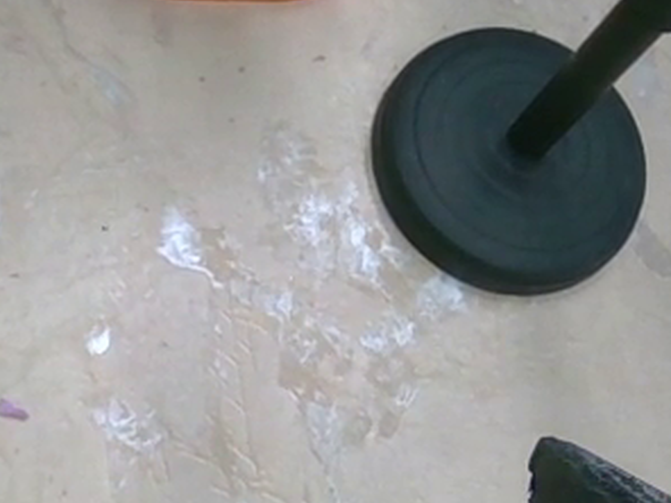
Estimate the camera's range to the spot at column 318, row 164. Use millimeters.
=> 382 mm
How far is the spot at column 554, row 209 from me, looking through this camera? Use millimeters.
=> 383 mm
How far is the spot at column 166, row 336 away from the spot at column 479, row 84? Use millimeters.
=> 158 mm
